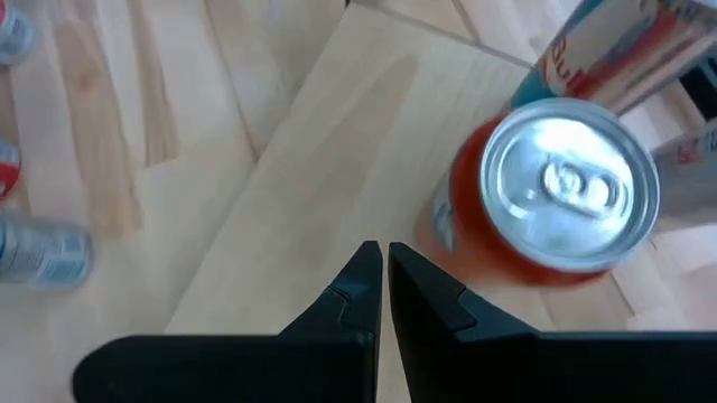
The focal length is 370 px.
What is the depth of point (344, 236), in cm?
23.3
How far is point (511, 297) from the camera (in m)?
0.225
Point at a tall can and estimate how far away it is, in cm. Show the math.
Position in the image: (539, 213)
Edge pixels: (502, 275), (604, 110)
Apparent size = √((604 - 502)² + (275 - 110)²) = 194 px
Physical size ≈ 6.3 cm
Distance = focal length · physical size / apparent size = 370 · 6.3 / 194 = 12.0 cm
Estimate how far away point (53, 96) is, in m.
0.319
